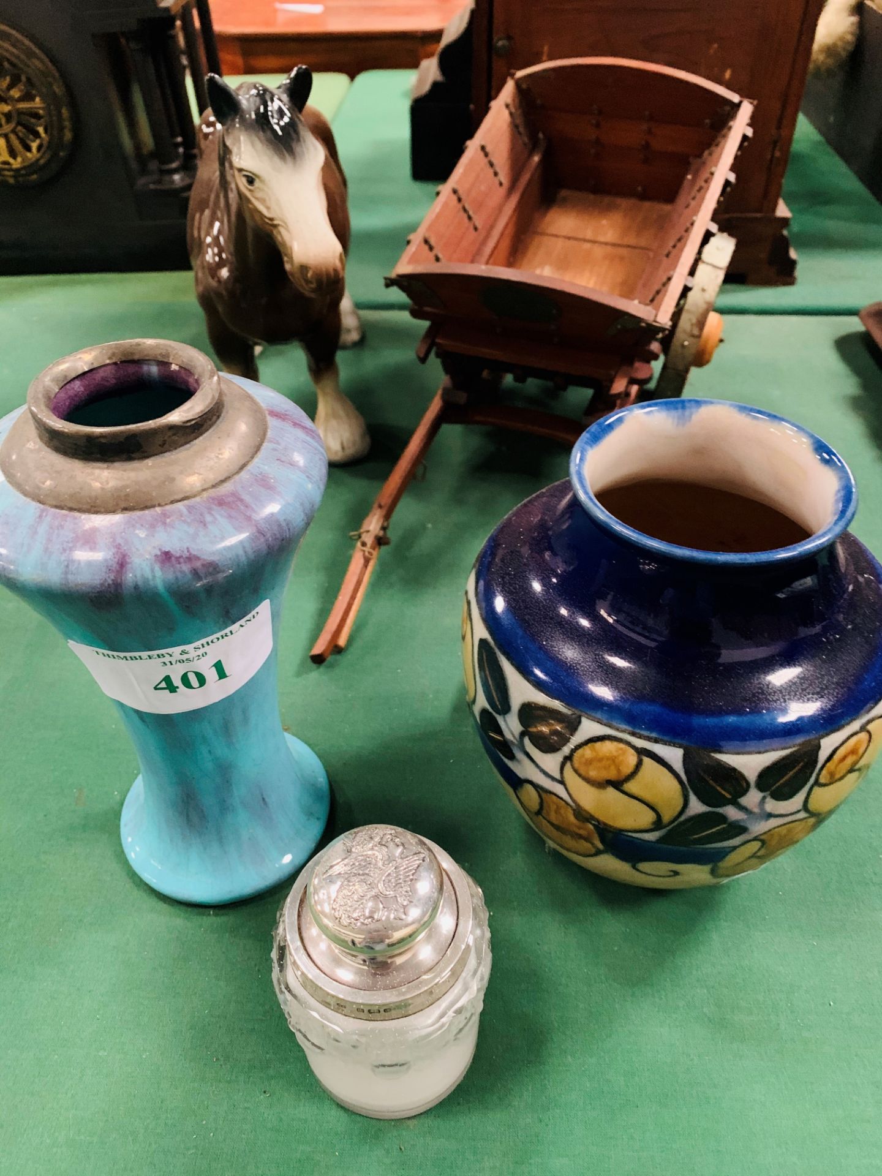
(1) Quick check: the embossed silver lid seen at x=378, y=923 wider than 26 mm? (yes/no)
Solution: yes
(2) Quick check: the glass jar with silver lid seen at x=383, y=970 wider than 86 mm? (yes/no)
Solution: no
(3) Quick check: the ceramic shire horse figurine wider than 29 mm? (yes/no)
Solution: yes
